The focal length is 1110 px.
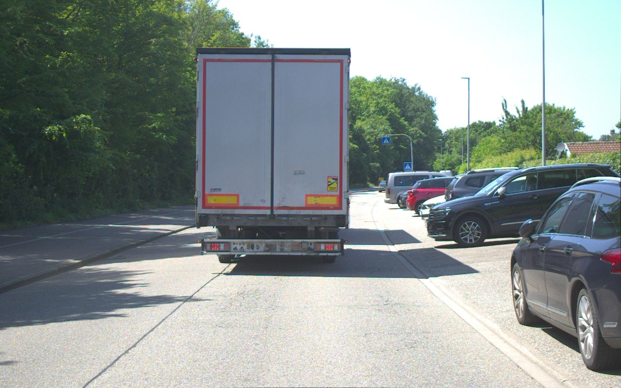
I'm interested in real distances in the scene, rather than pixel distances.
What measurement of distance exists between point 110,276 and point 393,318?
8.20 metres

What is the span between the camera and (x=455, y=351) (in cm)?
1011

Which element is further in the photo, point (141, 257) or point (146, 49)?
point (146, 49)

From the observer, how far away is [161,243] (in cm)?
2935

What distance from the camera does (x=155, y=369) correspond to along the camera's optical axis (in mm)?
9016

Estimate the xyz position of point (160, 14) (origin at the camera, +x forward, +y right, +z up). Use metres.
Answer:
(49.56, -6.61, 7.80)

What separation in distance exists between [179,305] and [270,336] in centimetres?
309

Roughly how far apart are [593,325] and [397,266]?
11.7m

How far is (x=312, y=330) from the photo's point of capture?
1139 cm

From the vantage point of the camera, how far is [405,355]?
9726mm

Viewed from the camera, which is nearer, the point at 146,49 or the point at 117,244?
the point at 117,244

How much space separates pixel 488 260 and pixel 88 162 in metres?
21.6

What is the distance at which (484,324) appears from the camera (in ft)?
40.0

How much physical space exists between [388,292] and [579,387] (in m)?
7.37

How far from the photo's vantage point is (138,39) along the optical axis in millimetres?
50372

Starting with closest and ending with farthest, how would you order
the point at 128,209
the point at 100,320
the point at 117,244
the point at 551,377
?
the point at 551,377
the point at 100,320
the point at 117,244
the point at 128,209

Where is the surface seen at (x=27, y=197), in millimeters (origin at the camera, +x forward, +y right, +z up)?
(35890, -9095, -238)

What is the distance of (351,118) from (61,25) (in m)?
24.8

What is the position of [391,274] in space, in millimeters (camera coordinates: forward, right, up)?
(18634, 1404, -1414)

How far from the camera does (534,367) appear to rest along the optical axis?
928cm

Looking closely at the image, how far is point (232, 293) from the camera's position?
598 inches

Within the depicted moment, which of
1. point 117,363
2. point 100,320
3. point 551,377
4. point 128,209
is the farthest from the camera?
point 128,209

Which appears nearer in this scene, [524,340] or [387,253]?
[524,340]
